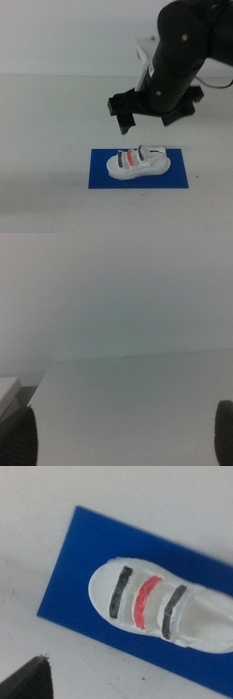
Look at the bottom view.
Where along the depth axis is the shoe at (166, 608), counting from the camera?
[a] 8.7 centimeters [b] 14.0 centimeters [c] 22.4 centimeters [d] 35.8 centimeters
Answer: [c] 22.4 centimeters
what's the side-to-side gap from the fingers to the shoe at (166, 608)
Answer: Right: 1.7 centimeters
